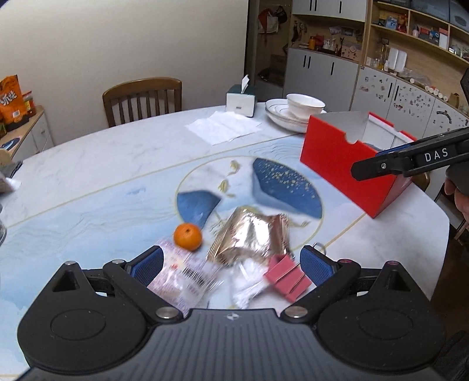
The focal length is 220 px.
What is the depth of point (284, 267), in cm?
22.4
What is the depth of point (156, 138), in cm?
51.8
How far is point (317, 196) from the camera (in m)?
0.38
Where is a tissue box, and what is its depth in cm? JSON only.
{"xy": [240, 103], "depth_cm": 62.8}
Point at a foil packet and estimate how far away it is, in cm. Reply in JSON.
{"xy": [249, 234], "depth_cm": 26.4}
